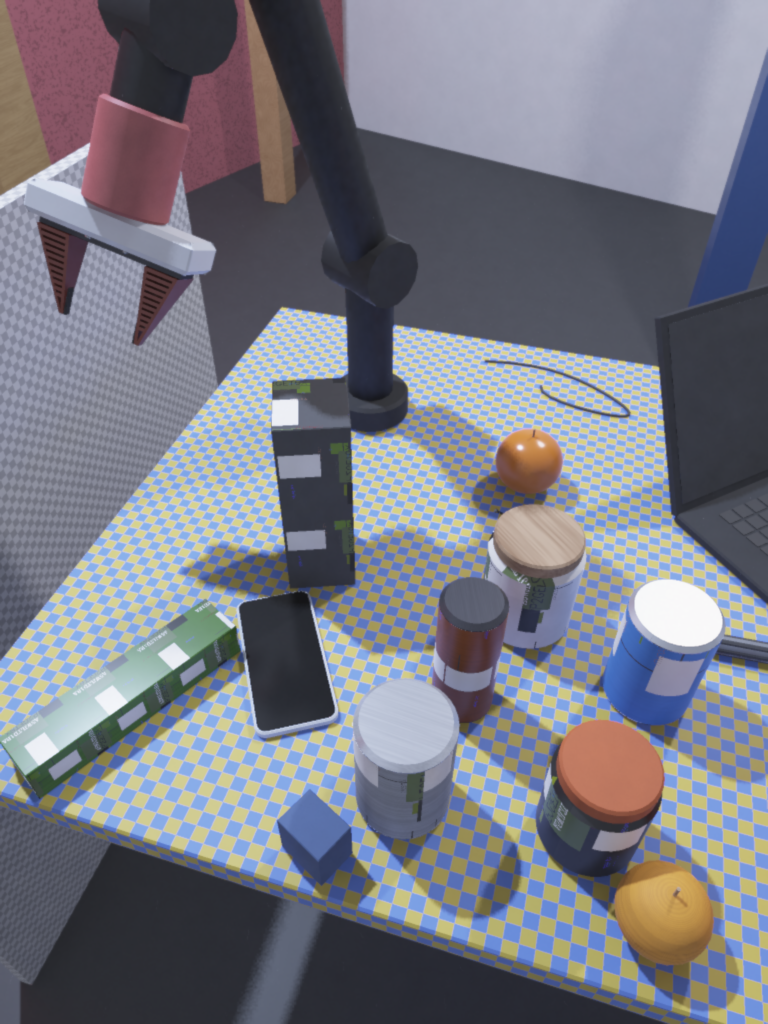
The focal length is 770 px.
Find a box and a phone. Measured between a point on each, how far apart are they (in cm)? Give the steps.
Box: at (315, 480), depth: about 66.4 cm
Phone: at (285, 665), depth: about 68.4 cm
Offset in the image plane: about 16.7 cm
Depth offset = 68.4 - 66.4 = 2.0 cm
Straight-line distance = sqrt(offset in the image plane^2 + depth offset^2) = sqrt(16.7^2 + 2.0^2) = 16.8 cm
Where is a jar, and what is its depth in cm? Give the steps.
Position in the image: (536, 571)
Edge pixels: (518, 646), (546, 506)
Size in pixels = sqrt((546 - 518)^2 + (646 - 506)^2) = 143 px
Real size: about 12.9 cm
Depth = focal length * real size / size in pixels = 770 * 12.9 / 143 = 69.5 cm
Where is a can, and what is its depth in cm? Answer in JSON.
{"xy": [404, 757], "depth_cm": 51.0}
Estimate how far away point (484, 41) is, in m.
3.32
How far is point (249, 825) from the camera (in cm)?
58.8
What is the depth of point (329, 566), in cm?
74.1
